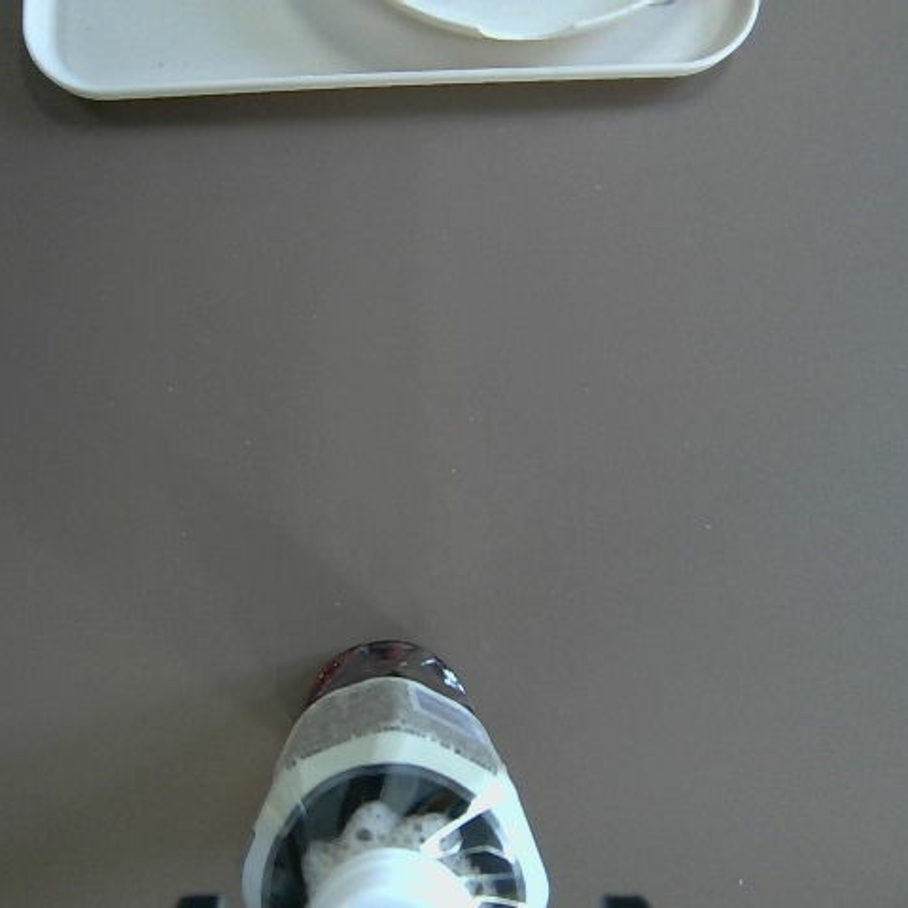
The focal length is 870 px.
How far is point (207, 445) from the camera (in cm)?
35.8
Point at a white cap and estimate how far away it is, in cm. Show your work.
Location: (383, 878)
Edge pixels: (326, 877), (458, 877)
Span in the image = 458 − 326 = 132 px
Real span ≈ 2.4 cm
Distance from the camera = focal length × real span ÷ span in the image = 870 × 2.4 ÷ 132 = 15.8 cm
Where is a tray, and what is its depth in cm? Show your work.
Location: (106, 48)
Edge pixels: (29, 50), (733, 50)
Span in the image = 733 − 29 = 704 px
Real span ≈ 29.1 cm
Distance from the camera = focal length × real span ÷ span in the image = 870 × 29.1 ÷ 704 = 36.0 cm
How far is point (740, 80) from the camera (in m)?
0.363
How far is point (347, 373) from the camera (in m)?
0.358
